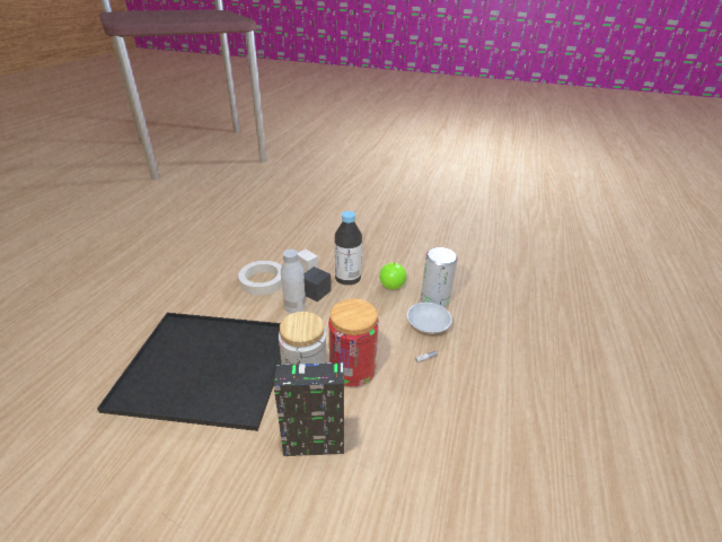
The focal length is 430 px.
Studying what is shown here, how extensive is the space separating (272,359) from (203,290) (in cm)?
28.3

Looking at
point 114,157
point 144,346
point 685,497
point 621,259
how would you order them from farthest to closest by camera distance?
point 114,157 → point 621,259 → point 144,346 → point 685,497

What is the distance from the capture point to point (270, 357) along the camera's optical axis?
2.683 feet

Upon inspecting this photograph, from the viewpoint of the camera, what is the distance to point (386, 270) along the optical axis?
3.192 feet

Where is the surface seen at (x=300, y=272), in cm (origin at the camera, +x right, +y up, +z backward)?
(-12.3, -0.3, -87.8)

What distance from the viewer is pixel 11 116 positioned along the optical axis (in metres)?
1.99

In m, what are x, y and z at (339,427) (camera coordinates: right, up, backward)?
(-0.032, -0.226, -0.623)

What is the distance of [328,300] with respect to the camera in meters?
0.96

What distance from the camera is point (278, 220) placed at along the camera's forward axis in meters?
1.25

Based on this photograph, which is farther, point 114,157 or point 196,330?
point 114,157

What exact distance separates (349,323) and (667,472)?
1.750 feet

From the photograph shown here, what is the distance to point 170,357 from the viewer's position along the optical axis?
2.663 ft

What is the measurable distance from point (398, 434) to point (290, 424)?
18.7 cm

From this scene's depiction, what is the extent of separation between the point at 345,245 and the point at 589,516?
2.084 ft

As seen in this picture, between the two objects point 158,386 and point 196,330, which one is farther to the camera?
point 196,330

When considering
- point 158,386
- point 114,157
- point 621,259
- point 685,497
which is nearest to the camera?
point 685,497

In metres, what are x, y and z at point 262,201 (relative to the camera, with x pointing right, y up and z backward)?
(-0.311, 0.218, -1.352)

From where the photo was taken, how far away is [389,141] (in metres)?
1.84

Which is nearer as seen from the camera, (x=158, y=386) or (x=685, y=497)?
(x=685, y=497)

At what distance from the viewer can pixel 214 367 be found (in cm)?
79.4

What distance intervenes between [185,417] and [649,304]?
3.271 ft

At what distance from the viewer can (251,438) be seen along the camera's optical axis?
0.68m

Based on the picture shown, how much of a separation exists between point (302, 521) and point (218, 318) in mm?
447
